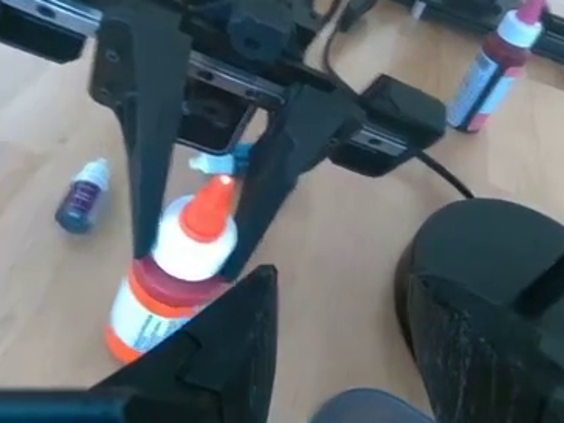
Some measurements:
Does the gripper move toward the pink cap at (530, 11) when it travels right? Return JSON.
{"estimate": true}

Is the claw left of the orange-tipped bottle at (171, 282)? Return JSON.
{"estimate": false}

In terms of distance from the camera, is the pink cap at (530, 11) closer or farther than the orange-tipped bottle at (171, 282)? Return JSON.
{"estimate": "farther"}

